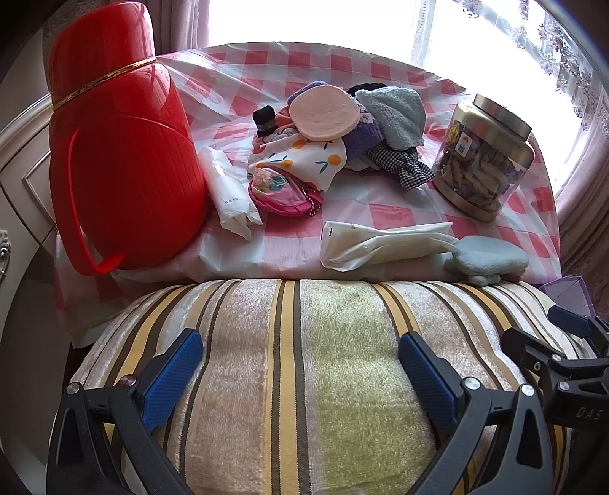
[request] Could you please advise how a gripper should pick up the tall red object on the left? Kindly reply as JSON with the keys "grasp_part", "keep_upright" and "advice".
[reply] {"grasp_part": "handle", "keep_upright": true, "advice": "Grip the handle firmly and lift slowly, as it may hold liquid."}
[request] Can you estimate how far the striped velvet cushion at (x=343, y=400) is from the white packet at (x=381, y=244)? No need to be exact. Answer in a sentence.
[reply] Measured point to point, the white packet at (x=381, y=244) and the striped velvet cushion at (x=343, y=400) are 5 inches apart.
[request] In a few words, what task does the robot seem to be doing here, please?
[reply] Possibly tidying or picking up small items; unclear
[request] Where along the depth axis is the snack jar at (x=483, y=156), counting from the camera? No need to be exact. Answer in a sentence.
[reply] The photo places the snack jar at (x=483, y=156) at a depth of 8 inches.
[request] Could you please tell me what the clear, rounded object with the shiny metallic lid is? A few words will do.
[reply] A glass or clear plastic jar
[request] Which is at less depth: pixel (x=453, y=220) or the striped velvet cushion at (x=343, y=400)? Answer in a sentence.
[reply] In the comparison between pixel (x=453, y=220) and the striped velvet cushion at (x=343, y=400), the closer to the camera is the striped velvet cushion at (x=343, y=400).
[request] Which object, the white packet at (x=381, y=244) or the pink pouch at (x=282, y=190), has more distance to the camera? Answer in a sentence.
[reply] Of the white packet at (x=381, y=244) and the pink pouch at (x=282, y=190), the more remote from the camera is the pink pouch.
